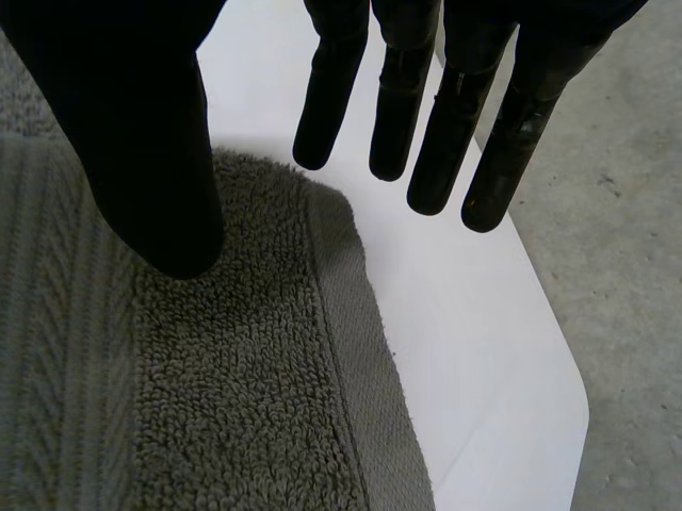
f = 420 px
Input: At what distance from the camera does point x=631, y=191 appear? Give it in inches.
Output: About 17.2 inches.
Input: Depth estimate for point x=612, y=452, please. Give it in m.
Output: About 0.502 metres.
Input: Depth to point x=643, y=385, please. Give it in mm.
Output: About 469 millimetres.
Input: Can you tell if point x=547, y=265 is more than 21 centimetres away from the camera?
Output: Yes.
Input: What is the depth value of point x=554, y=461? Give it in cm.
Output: About 37.5 centimetres.
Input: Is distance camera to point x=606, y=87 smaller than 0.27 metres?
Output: No.
